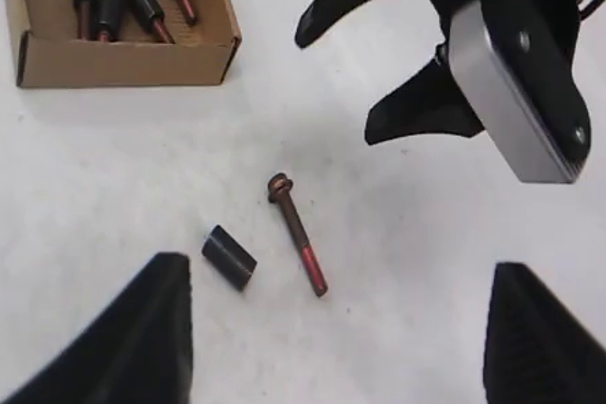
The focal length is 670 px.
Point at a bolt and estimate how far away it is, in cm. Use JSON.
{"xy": [282, 184], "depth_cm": 39.9}
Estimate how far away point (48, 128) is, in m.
0.370
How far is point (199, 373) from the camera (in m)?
0.325
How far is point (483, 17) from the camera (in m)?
0.215
